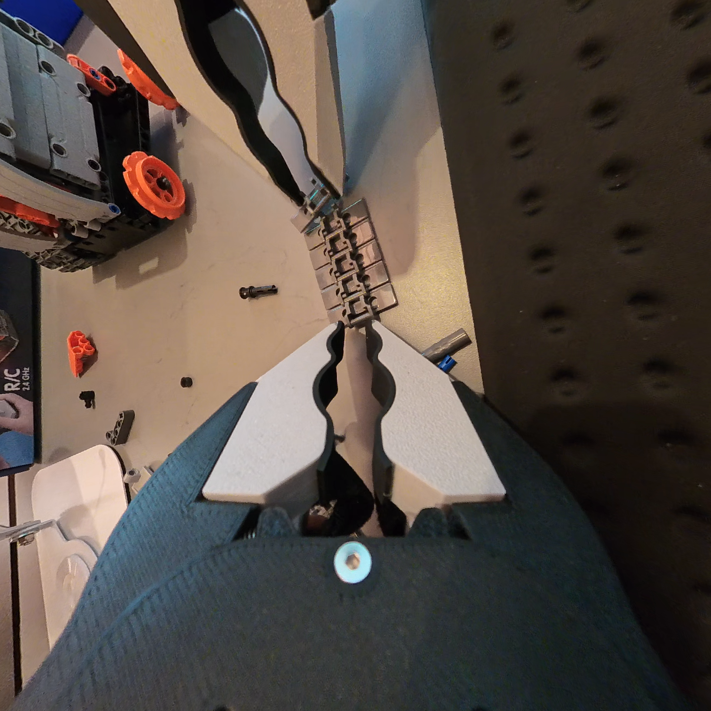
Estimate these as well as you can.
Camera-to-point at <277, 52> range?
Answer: ~4.1 inches
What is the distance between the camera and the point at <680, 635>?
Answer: ~3.4 inches
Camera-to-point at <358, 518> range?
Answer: ~6.1 inches
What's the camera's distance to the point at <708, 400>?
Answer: ~3.4 inches
